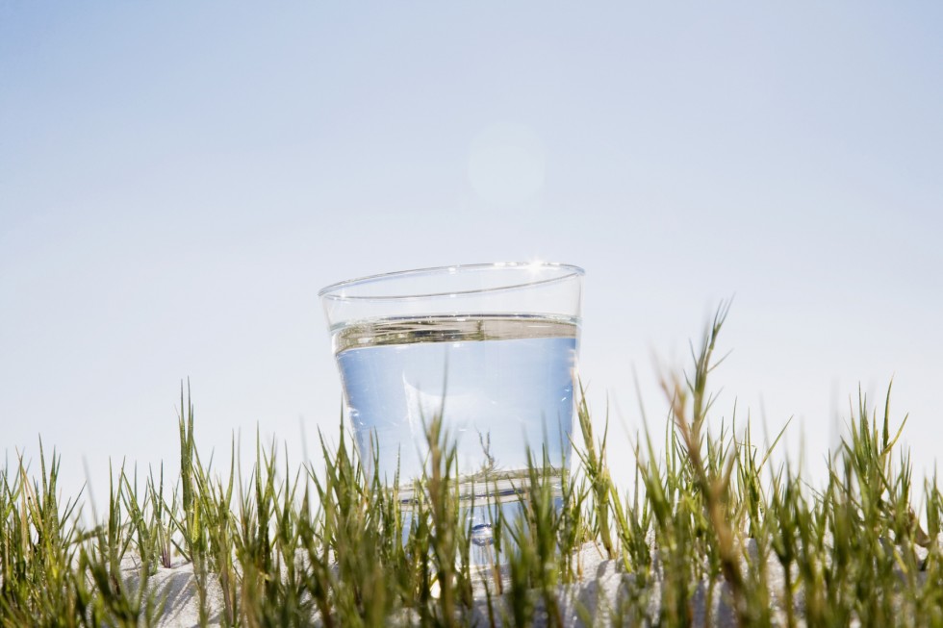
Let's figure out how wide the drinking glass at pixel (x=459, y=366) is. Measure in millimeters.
around 75 millimeters
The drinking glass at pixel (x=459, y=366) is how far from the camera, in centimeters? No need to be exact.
around 40 centimeters
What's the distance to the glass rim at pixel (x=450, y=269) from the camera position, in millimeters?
around 404 millimeters
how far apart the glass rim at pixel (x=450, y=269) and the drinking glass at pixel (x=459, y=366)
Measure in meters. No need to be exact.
around 0.03 meters
